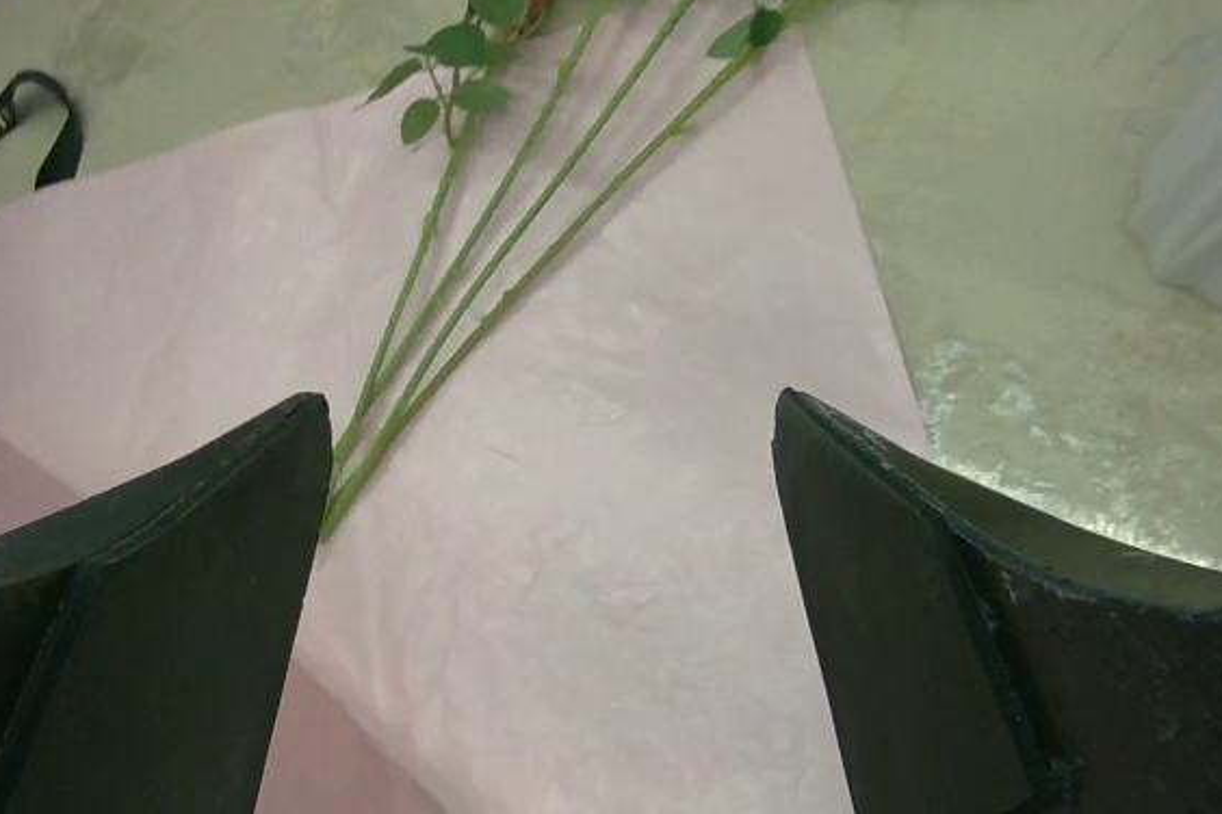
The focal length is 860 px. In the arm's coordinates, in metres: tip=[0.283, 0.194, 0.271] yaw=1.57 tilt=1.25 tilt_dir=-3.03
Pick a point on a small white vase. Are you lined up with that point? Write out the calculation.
Small white vase: at (1184, 213)
Where the gripper would land if lowered straight down: (745, 535)
Gap right in the picture: about 0.175 m
Gap up in the picture: about 0.103 m
Picture right, in the arm's axes = (cos(yaw), sin(yaw)) = (cos(1.57), sin(1.57)) = (0.001, 1.000)
Picture up, in the arm's axes = (-sin(yaw), cos(yaw)) = (-1.000, 0.001)
Move = gap right * picture right + gap up * picture up = 0.175 * (0.001, 1.000) + 0.103 * (-1.000, 0.001) = (-0.103, 0.175) m
New position = tip + move = (0.283, 0.194) + (-0.103, 0.175) = (0.180, 0.369) m
Length of the move = sqrt((-0.103)^2 + 0.175^2) = 0.203 m
Lined up (within 0.02 m)? 0.203 >= 0.02, so no
